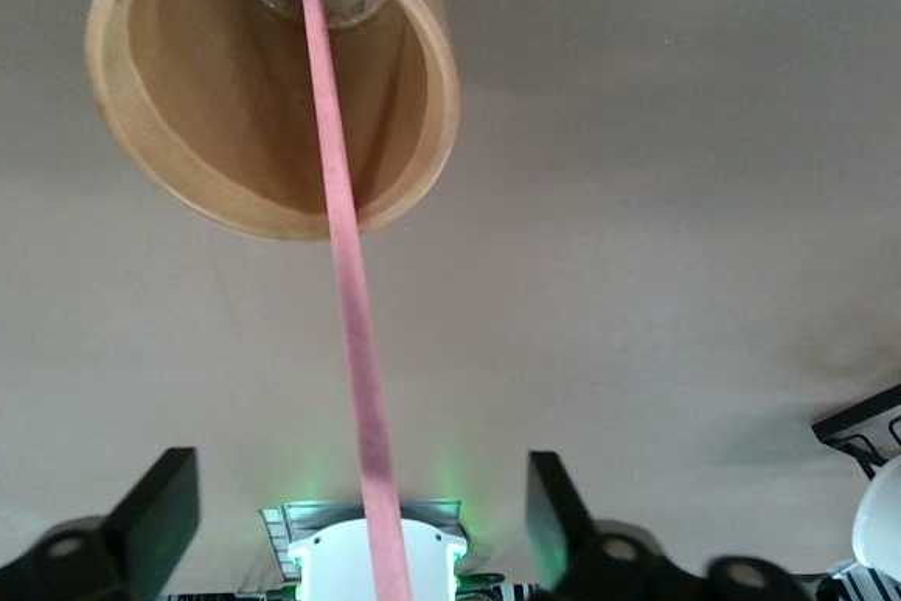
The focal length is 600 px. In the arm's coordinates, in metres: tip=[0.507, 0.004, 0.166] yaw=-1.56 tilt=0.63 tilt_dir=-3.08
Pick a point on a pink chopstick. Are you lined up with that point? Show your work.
Pink chopstick: pixel (342, 261)
Where the gripper would land, going straight down: (365, 134)
Error right in the image: about -0.003 m
Error up in the image: about 0.056 m, after correcting for the viewing angle (in raw pixels, the point is below the landing spot)
Image right, in the arm's axes = (cos(yaw), sin(yaw)) = (cos(-1.56), sin(-1.56)) = (0.011, -1.000)
Image up, in the arm's axes = (-sin(yaw), cos(yaw)) = (1.000, 0.011)
Move = error right * image right + error up * image up = -0.003 * (0.011, -1.000) + 0.056 * (1.000, 0.011) = (0.056, 0.004) m
Target = tip + move = (0.507, 0.004) + (0.056, 0.004) = (0.563, 0.008) m
Length of the move = sqrt(0.056^2 + 0.004^2) = 0.056 m
Lined up (within 0.02 m)? 0.056 >= 0.02, so no
